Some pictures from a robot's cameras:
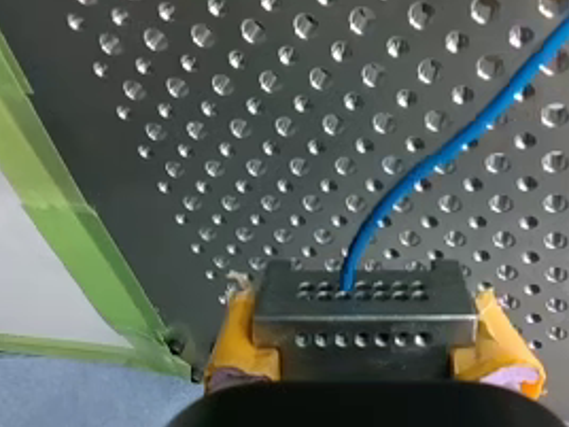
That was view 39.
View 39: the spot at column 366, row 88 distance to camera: 231mm
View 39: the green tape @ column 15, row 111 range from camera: 299mm
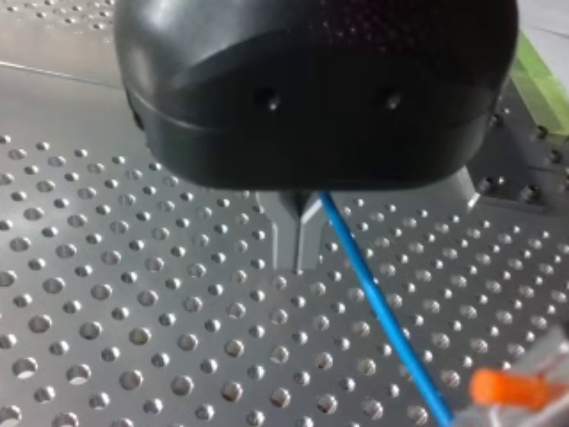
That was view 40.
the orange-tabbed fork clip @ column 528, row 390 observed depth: 51mm
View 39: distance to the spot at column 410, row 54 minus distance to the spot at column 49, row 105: -74mm
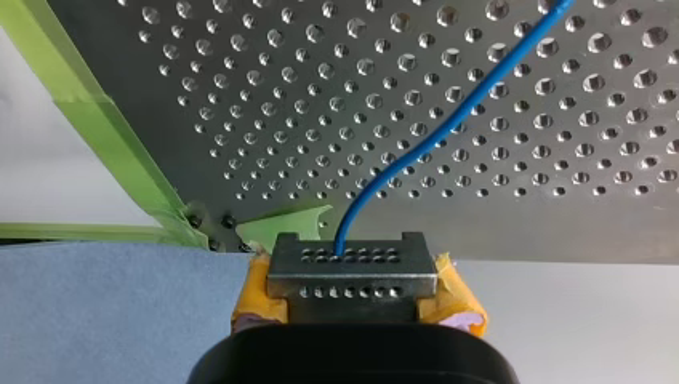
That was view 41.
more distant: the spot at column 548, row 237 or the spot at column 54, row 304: the spot at column 54, row 304
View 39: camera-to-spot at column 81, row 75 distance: 272mm
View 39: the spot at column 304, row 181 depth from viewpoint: 273mm
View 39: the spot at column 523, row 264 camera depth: 267mm
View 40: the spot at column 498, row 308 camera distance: 287mm
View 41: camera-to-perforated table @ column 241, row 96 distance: 268mm
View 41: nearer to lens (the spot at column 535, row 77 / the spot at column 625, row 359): the spot at column 535, row 77
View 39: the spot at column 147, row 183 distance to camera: 307mm
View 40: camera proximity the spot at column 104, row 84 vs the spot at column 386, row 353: the spot at column 386, row 353
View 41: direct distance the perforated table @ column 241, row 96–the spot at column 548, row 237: 206mm
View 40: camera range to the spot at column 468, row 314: 284mm
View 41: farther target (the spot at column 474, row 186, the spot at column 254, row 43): the spot at column 474, row 186
